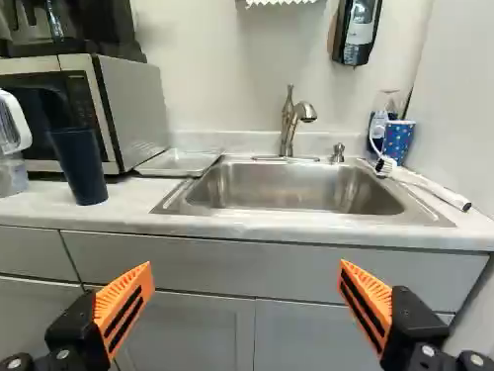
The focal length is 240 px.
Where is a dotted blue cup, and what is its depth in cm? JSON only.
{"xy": [399, 131], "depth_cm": 75.3}
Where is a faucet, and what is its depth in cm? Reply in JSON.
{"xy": [303, 111], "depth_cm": 65.7}
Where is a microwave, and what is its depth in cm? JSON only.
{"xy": [112, 96], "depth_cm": 59.5}
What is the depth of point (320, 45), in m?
0.814
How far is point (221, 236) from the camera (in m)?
0.483
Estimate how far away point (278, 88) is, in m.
0.891
